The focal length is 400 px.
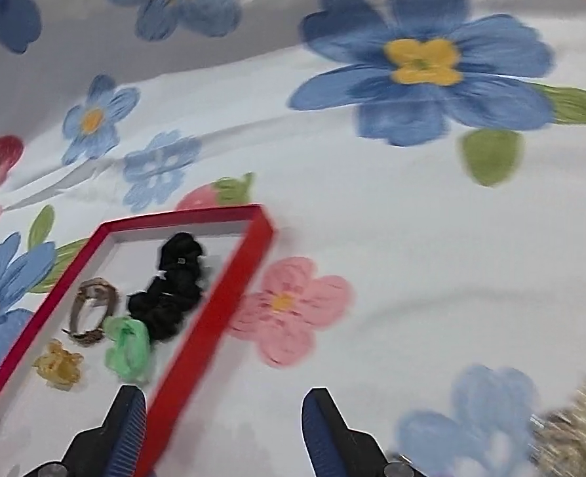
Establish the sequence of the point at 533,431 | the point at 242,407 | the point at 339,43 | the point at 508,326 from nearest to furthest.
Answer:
the point at 533,431 → the point at 508,326 → the point at 242,407 → the point at 339,43

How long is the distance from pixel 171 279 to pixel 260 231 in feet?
0.26

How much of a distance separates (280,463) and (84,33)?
537 millimetres

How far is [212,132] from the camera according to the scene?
419 millimetres

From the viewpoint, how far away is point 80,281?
363 mm

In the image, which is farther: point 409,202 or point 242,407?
point 409,202

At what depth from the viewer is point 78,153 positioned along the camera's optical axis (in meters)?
0.49

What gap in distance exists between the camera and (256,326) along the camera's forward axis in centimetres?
25.2

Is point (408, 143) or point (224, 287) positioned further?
point (408, 143)

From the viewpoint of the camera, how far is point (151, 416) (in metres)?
0.20

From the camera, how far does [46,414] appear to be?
0.26m

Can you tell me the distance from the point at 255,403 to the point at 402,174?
0.19 metres

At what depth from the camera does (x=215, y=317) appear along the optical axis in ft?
0.81

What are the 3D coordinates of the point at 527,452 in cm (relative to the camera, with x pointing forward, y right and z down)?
(14.6, 11.5, 9.2)

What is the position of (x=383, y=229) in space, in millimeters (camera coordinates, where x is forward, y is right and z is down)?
(267, 61, -7)

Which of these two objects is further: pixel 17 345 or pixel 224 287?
pixel 17 345

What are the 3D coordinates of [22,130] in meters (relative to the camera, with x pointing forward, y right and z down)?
(0.547, -0.436, -0.198)

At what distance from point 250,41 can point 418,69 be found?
19.4cm

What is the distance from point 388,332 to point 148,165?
1.125ft

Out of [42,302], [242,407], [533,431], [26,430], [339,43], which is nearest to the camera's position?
[533,431]

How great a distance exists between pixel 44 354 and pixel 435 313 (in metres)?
0.30

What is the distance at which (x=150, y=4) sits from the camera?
41.3 cm

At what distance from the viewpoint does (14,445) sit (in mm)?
240
